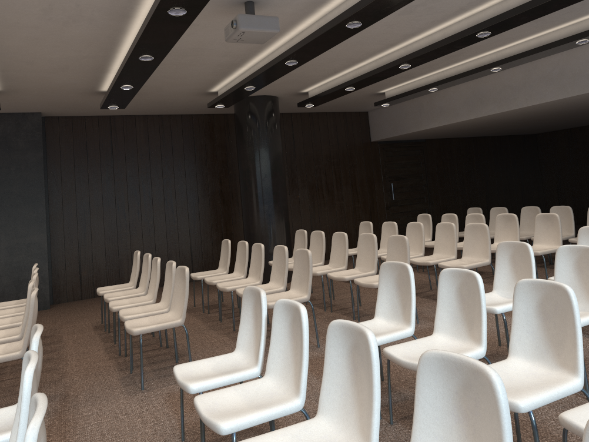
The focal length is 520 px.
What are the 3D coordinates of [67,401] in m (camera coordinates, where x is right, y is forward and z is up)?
(-1.80, 4.34, -1.41)

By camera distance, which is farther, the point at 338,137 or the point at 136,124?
the point at 338,137

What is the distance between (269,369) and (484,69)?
566 centimetres

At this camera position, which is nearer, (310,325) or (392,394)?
(392,394)

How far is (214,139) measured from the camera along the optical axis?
996cm

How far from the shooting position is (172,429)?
363 centimetres

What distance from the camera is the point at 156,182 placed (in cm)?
949

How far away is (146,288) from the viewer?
20.4 ft

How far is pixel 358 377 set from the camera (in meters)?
2.28

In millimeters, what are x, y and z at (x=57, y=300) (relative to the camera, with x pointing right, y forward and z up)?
(-3933, 8837, -1288)

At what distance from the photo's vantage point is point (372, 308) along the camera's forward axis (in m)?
6.46

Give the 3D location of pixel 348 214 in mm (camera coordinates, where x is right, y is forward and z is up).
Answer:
(1170, 11314, 143)

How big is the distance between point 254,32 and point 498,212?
6.40 meters

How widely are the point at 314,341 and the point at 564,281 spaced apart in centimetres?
238

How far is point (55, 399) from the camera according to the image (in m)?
4.39

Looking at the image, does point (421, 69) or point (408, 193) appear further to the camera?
point (408, 193)

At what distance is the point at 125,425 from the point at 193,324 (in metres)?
2.76

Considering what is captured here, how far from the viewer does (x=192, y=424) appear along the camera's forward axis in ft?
12.1

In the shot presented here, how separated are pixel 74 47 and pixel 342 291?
477 centimetres

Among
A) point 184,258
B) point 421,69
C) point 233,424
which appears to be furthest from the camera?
point 184,258

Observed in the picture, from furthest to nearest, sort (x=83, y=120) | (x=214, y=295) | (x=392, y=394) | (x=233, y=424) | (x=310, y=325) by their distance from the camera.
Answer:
(x=83, y=120) > (x=214, y=295) > (x=310, y=325) > (x=392, y=394) > (x=233, y=424)

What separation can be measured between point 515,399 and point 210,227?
800 cm

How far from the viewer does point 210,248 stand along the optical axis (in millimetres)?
9968
